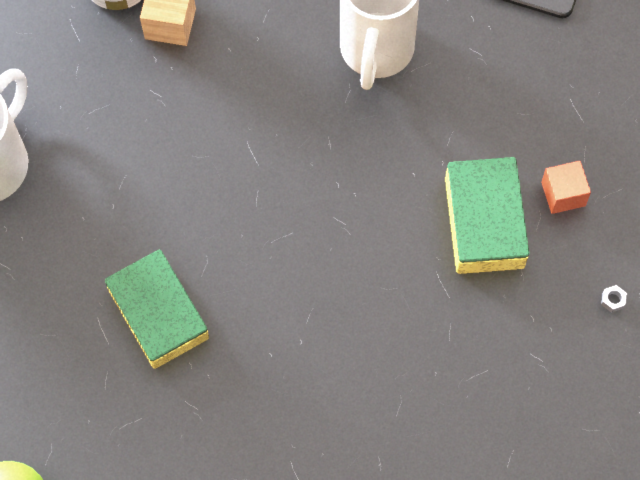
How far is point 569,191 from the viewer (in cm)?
137.2

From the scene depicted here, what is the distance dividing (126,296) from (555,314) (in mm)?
373

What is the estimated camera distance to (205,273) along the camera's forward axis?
138.2 centimetres

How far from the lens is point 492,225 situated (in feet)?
4.457

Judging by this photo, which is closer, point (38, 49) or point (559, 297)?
point (559, 297)

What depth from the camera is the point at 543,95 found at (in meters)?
1.442

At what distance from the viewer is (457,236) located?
1355 millimetres

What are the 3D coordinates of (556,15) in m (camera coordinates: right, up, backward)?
(0.222, 0.211, -1.467)

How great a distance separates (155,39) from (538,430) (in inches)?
19.93

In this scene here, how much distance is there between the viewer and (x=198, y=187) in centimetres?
141.2

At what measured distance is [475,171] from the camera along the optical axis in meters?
1.377

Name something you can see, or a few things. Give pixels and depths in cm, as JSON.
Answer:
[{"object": "cube", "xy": [566, 187], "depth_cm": 137.4}, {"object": "block", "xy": [168, 20], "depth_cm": 142.8}]

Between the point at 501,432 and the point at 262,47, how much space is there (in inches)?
16.69

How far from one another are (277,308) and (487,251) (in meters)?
0.190

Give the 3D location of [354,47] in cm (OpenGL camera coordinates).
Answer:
(3.1, 17.4, -141.1)

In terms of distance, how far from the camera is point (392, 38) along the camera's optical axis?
1382 mm
